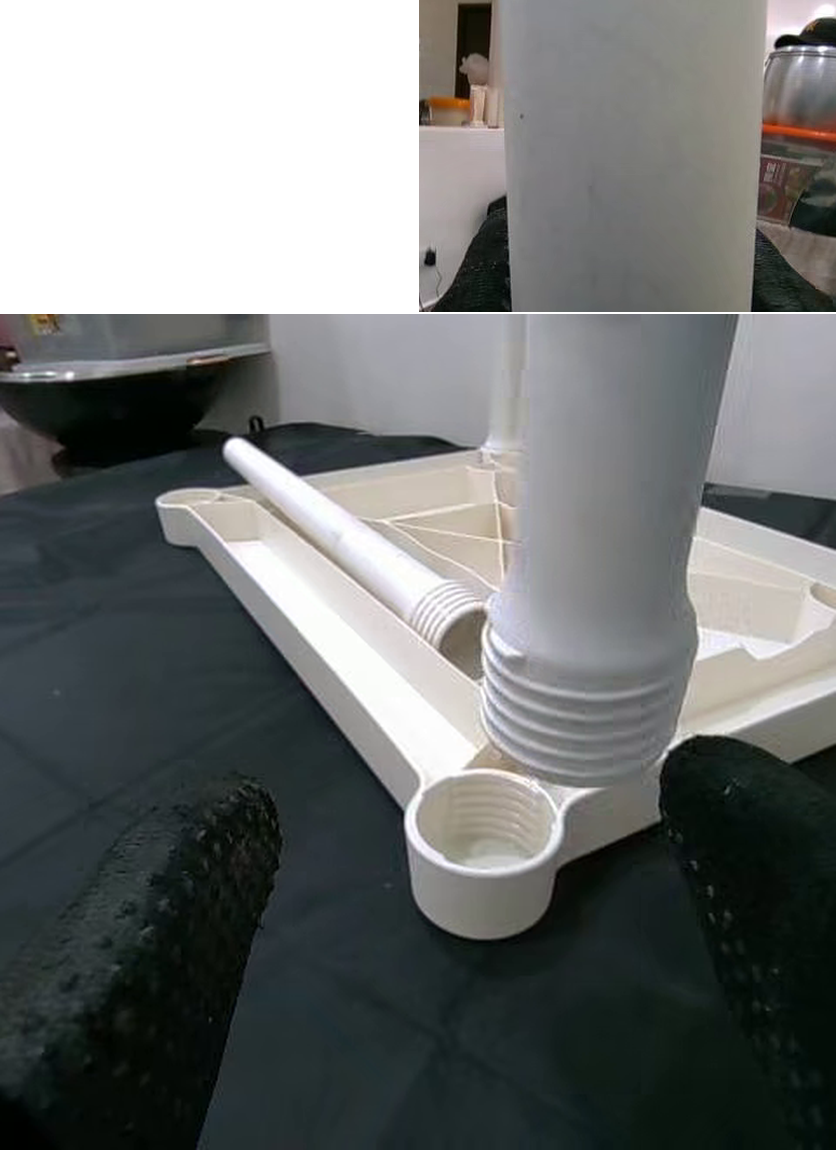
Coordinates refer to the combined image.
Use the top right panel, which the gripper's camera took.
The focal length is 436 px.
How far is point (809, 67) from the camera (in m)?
1.081
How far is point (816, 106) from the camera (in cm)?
107.9
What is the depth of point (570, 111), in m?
0.055
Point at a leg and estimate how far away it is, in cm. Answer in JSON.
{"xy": [633, 204], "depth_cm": 5.3}
